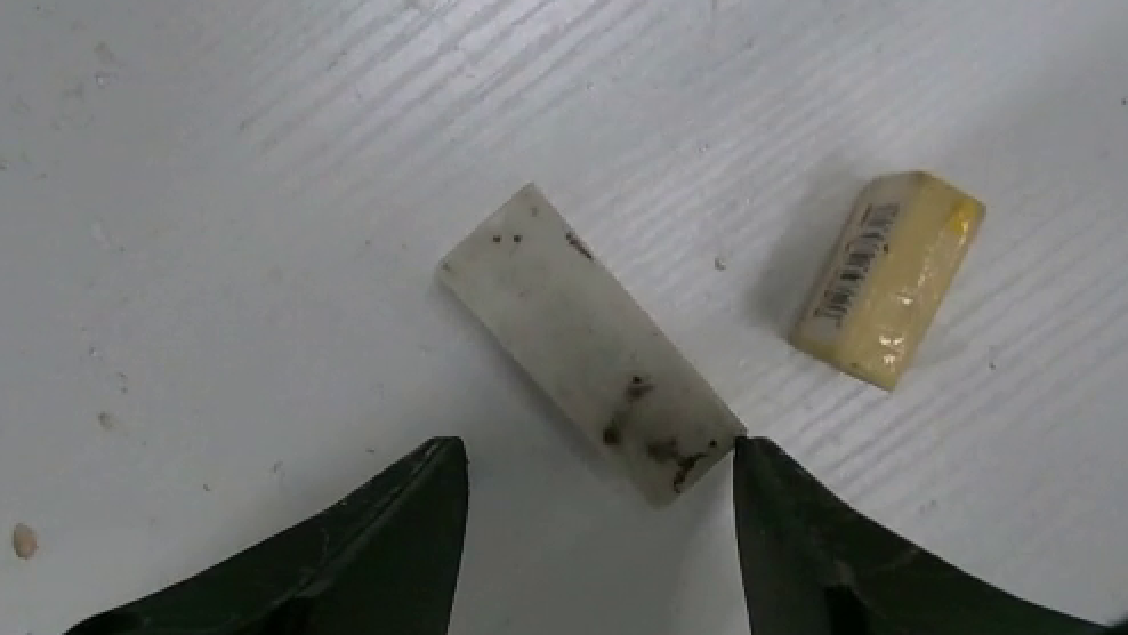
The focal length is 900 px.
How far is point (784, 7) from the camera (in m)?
0.15
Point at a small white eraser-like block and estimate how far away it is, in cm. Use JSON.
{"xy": [590, 341], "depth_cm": 15.2}
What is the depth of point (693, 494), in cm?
15.9
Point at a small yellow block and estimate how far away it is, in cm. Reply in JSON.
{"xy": [889, 275], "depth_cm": 13.5}
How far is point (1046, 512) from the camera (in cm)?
16.9
